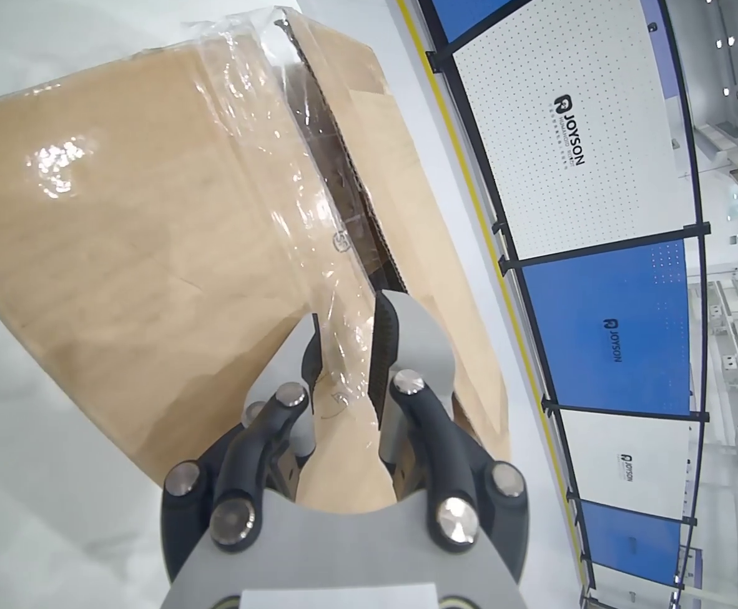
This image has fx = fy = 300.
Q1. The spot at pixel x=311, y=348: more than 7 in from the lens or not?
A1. no

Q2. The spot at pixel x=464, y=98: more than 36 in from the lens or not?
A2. yes

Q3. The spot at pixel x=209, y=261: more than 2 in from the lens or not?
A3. yes

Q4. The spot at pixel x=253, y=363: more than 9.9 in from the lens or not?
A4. no

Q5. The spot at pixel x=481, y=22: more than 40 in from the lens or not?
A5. yes

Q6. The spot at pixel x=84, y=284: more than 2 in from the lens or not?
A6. yes

